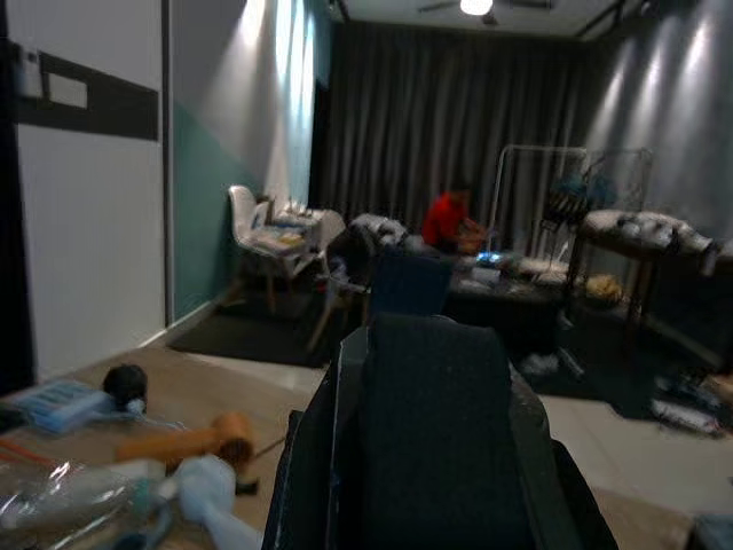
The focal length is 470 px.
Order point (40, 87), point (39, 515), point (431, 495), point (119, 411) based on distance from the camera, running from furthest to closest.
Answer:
1. point (40, 87)
2. point (119, 411)
3. point (39, 515)
4. point (431, 495)

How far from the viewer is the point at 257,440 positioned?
47.6 cm

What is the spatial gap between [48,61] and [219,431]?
140.3cm

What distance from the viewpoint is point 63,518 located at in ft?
1.110

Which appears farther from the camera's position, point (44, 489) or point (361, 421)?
point (44, 489)

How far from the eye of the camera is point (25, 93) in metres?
1.273

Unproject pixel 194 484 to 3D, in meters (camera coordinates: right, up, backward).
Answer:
(-0.133, -0.166, -0.360)

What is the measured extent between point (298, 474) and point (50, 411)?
20.68 inches

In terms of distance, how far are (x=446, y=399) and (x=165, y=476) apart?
0.398 metres

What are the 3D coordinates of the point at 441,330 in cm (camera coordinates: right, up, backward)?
(1.3, -1.0, -7.8)

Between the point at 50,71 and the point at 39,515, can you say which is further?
the point at 50,71

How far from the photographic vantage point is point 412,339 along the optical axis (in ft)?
0.250

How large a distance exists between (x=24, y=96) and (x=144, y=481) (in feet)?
4.374

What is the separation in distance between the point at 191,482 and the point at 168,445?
0.222 ft

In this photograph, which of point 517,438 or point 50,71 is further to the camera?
point 50,71

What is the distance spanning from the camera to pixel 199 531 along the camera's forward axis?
0.352 m

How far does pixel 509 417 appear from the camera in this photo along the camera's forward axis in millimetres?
69

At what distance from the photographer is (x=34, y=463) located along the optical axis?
1.371 feet

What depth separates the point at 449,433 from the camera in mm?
67

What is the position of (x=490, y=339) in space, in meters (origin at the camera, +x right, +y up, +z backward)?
(0.021, -0.012, -0.079)

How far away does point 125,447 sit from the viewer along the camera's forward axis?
41.2 cm

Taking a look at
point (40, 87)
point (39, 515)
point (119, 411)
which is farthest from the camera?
point (40, 87)
